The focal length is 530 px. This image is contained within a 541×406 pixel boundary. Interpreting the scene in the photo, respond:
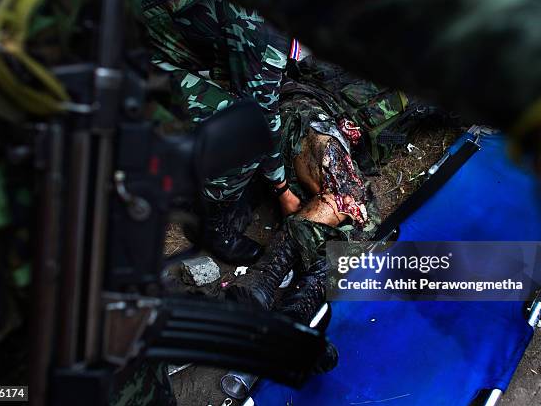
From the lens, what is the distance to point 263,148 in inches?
51.7

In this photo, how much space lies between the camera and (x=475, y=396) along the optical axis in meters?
2.06

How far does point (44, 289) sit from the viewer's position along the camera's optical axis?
1.02 m

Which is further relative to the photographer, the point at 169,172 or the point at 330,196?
the point at 330,196

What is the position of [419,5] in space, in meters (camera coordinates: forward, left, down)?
(0.68, -0.19, -0.25)

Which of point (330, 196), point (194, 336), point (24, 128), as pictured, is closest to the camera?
point (24, 128)

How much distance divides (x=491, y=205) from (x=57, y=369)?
7.38 feet

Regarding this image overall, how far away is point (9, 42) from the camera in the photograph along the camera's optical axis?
2.87ft

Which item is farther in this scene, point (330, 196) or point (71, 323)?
point (330, 196)

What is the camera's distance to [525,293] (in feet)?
7.56

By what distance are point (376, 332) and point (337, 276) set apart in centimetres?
33

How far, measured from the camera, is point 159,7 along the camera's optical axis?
7.68 feet

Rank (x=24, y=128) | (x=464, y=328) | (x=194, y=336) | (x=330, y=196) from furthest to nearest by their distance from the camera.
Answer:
(x=330, y=196)
(x=464, y=328)
(x=194, y=336)
(x=24, y=128)

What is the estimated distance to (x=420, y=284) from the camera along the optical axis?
7.90 feet

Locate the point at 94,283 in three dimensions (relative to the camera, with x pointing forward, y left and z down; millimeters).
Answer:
(1059, 351, 161)

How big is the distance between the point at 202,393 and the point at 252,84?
1.38m

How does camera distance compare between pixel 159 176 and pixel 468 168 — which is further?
pixel 468 168

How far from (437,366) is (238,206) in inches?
48.7

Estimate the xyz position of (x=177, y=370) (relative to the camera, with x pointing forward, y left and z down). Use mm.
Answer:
(2170, 380, 685)

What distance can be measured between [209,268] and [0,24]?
1840mm

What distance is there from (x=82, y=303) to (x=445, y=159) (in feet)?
7.53

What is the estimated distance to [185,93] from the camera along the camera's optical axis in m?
2.41

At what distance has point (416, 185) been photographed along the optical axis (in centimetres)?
298
